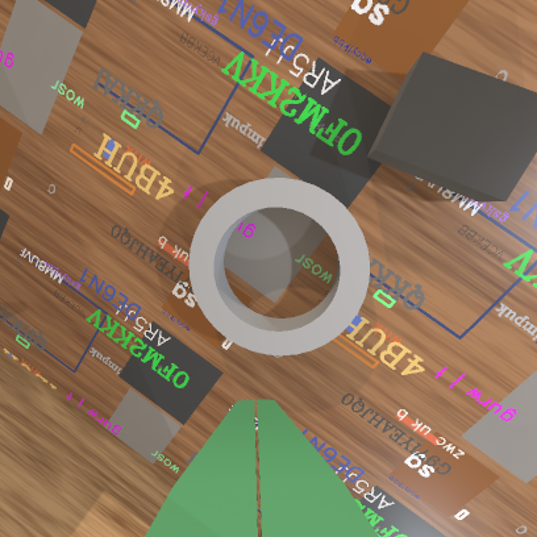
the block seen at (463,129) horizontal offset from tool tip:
Right 0.102 meters.
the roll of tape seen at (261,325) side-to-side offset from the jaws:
Right 0.006 meters.
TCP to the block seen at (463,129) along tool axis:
0.093 meters.
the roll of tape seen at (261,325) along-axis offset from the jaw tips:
0.108 meters.
